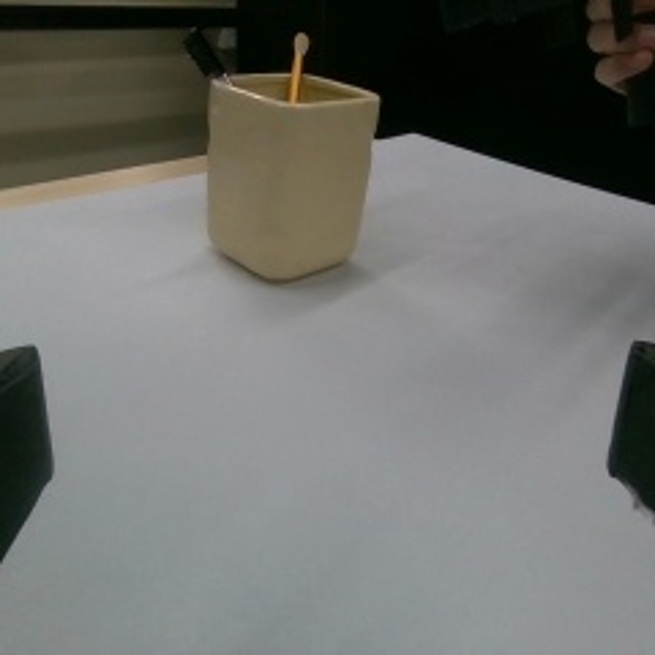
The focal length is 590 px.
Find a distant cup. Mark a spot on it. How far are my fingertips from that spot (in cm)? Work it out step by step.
Where the fingertips would meet: pixel (324, 362), depth ≈ 11.2 cm
Distant cup: pixel (287, 176), depth ≈ 32.8 cm
Ahead = object depth - fingertip depth = 32.8 - 11.2 = 21.6 cm
Right of the fingertips ≈ 0.0 cm
Down from the fingertips ≈ -9.1 cm
Straight-line distance = √(ahead² + right² + down²) = √(21.6² + 0.0² + (-9.1)²) = 23.4 cm
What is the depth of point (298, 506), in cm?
22.3
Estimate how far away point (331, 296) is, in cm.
36.4
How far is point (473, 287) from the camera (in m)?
0.389
